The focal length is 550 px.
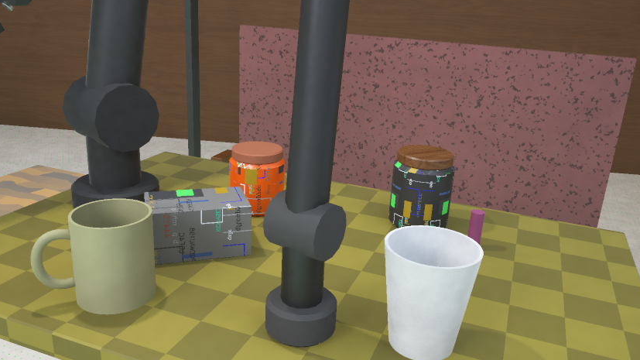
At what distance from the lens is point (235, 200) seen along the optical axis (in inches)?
26.77

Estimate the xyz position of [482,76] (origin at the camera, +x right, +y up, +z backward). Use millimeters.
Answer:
(336, 214, -1132)

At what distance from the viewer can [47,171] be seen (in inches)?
85.23

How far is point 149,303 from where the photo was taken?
22.63 inches

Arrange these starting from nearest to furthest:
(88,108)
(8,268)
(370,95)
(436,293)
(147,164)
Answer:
1. (436,293)
2. (8,268)
3. (88,108)
4. (147,164)
5. (370,95)

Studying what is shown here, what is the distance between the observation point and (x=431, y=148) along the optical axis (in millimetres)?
796

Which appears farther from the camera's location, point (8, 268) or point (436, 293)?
point (8, 268)

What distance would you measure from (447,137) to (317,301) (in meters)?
0.758

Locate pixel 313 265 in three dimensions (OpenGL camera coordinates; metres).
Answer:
(-0.006, -0.079, -0.505)

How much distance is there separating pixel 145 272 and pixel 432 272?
0.292 metres

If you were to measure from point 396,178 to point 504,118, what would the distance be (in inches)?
18.79

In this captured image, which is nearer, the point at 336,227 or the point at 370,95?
the point at 336,227

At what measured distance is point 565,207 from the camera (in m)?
1.148

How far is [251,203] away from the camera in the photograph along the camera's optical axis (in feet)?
2.591

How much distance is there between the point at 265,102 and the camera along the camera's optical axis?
133.2 cm

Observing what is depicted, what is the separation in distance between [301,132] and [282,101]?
86.1cm

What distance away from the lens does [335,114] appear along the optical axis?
0.472m
